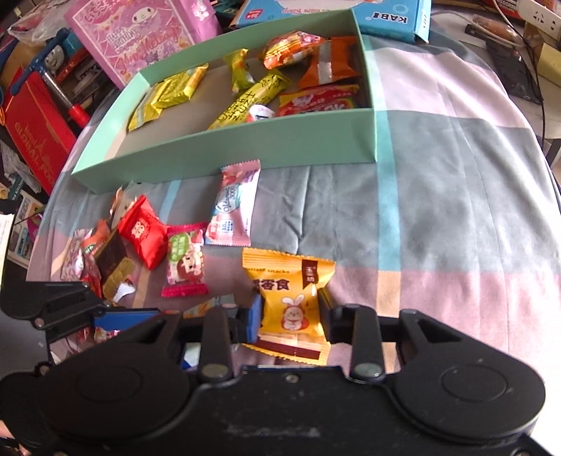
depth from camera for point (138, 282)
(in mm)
about 217 millimetres
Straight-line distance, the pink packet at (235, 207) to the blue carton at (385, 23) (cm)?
about 33.9 centimetres
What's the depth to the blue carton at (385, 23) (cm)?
about 26.7 centimetres
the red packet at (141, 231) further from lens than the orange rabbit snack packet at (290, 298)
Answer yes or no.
yes
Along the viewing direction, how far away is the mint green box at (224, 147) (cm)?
about 20.5 centimetres
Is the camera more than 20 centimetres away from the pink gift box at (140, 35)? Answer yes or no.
yes
